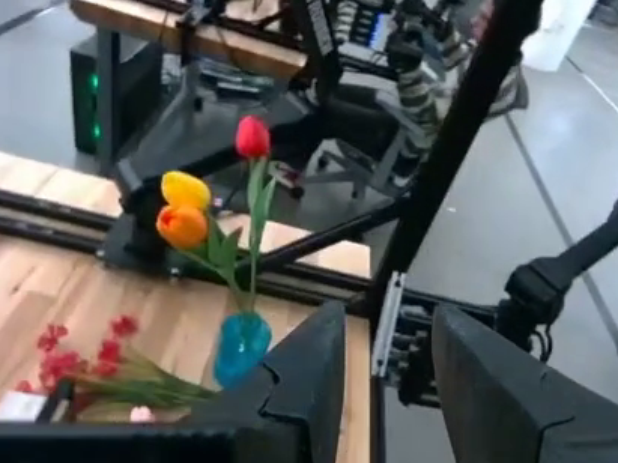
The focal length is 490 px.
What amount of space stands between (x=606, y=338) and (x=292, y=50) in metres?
1.897

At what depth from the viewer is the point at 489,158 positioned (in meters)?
3.342

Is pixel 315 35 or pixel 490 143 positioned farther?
pixel 490 143

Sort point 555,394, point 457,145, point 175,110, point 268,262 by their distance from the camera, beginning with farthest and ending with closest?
point 175,110, point 268,262, point 457,145, point 555,394

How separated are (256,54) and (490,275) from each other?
1.518 metres

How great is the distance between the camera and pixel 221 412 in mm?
61

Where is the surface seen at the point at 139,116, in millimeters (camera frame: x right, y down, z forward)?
(-700, -478, 2099)

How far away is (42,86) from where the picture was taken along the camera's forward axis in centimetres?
269.6

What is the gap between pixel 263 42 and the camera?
63.73 inches

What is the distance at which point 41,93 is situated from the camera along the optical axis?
2640 millimetres

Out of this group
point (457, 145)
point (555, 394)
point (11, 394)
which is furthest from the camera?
point (457, 145)

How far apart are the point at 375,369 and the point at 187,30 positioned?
4.179ft

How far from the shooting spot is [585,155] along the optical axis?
3.845m

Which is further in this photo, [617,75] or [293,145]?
[617,75]

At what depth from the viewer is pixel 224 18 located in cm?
161.8

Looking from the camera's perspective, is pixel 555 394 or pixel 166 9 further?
pixel 166 9

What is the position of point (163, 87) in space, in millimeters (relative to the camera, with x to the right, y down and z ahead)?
(-686, -682, 2393)

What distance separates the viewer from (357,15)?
2310 mm

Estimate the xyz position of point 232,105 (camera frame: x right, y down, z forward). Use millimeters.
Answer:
(-390, -650, 2583)

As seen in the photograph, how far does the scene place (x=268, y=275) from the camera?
2.566ft

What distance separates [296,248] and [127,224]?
270mm

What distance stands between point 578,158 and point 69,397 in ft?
13.621

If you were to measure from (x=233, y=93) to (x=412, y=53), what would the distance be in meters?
1.448
